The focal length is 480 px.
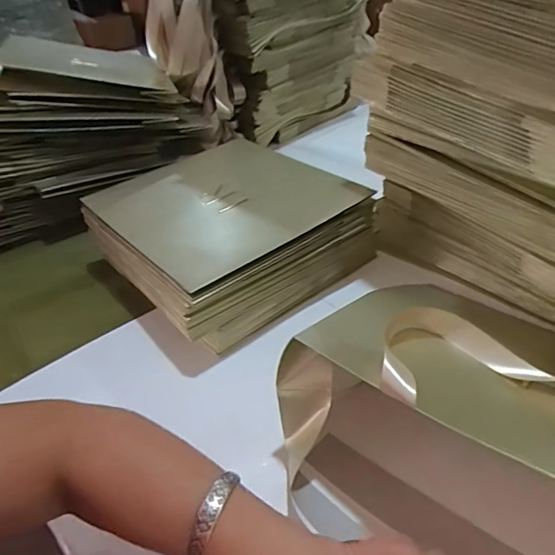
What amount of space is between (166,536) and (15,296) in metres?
0.510

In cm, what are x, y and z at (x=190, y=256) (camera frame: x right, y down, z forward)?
(-10.5, -2.6, 58.2)

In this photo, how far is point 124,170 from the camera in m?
0.821

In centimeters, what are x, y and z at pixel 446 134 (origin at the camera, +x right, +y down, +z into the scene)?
(18.0, -15.3, 51.5)

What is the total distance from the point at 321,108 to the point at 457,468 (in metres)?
0.949

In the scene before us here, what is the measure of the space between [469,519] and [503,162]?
0.333 meters

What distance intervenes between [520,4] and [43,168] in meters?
0.689

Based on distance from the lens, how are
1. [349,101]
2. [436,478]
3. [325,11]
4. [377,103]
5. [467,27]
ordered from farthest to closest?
[349,101] → [325,11] → [377,103] → [467,27] → [436,478]

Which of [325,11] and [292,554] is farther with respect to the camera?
[325,11]

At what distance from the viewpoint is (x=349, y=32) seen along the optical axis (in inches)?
42.15

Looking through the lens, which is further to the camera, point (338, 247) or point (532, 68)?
point (338, 247)

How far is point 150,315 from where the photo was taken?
635 millimetres

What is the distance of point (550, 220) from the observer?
0.501 meters

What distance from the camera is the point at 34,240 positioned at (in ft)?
2.642

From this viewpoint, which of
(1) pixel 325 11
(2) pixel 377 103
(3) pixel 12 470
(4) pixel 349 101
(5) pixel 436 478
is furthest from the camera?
(4) pixel 349 101

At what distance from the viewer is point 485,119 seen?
1.532 feet

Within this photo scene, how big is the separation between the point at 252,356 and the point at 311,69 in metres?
0.730

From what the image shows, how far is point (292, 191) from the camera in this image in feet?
2.164

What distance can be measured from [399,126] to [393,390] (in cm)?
37.4

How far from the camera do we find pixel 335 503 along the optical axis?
0.415 meters

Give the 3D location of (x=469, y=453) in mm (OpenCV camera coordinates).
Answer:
(169, 156, 427)

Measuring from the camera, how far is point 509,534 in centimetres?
38.8

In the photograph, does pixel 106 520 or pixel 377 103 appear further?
pixel 377 103
